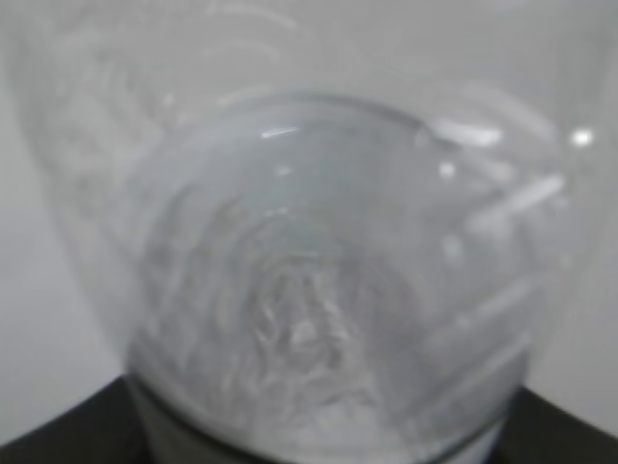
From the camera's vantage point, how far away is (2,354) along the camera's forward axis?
0.218 m

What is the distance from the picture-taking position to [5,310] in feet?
0.708

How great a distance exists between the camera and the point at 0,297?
0.216 metres
